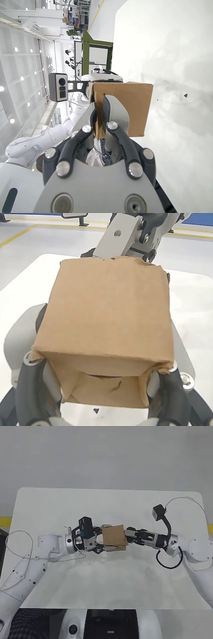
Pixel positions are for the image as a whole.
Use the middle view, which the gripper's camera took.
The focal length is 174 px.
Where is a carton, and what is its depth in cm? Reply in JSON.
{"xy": [105, 314], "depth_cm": 9.7}
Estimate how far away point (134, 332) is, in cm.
9.1
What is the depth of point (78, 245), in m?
2.26
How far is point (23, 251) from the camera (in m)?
2.11
